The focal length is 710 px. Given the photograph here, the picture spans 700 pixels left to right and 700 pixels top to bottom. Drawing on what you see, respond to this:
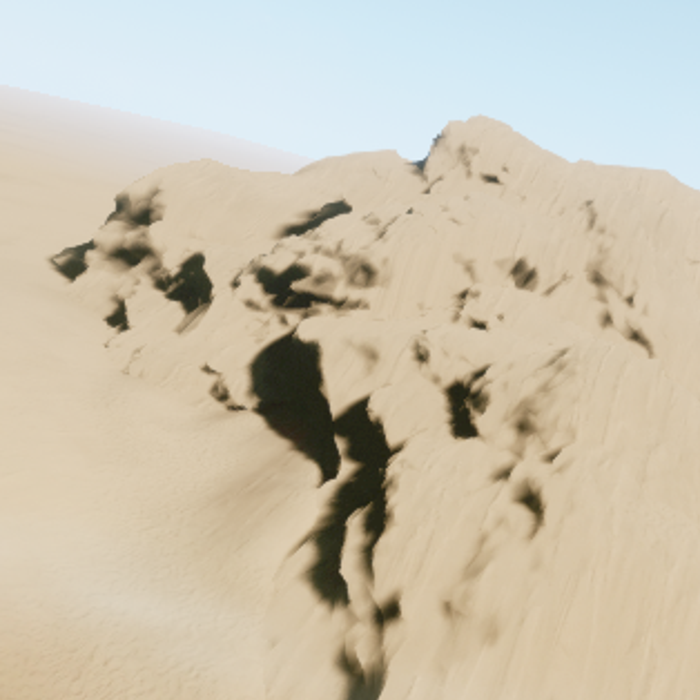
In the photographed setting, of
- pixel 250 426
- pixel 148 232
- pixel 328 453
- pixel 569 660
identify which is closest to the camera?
pixel 569 660

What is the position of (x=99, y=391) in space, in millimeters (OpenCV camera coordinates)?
(-16087, 2256, 48557)

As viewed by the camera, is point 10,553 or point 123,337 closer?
point 10,553

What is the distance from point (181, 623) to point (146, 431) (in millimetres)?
16166

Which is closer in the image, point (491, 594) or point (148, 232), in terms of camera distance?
point (491, 594)

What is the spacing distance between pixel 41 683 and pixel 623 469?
78.2 feet

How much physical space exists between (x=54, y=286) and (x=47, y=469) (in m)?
41.6

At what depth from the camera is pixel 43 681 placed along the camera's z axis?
88.7ft

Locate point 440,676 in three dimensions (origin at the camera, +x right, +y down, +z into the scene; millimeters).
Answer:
(3193, 10820, 26801)

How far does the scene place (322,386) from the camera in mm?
46182

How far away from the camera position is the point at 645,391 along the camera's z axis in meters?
39.3

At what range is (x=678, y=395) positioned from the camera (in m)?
41.3

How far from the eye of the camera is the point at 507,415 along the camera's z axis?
121 ft

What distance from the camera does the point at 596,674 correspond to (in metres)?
26.6

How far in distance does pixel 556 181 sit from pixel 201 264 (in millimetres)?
32479

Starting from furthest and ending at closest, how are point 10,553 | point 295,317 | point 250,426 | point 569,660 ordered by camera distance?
point 295,317
point 250,426
point 10,553
point 569,660

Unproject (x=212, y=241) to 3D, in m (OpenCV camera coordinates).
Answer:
(-13.02, -10.63, 68.46)

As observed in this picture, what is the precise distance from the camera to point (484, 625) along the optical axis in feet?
90.2

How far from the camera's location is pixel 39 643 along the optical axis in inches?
1113

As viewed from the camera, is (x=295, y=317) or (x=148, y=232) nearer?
(x=295, y=317)

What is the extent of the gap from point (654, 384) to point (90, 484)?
30.2 metres

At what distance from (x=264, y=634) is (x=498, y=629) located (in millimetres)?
9546

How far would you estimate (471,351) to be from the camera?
140 feet
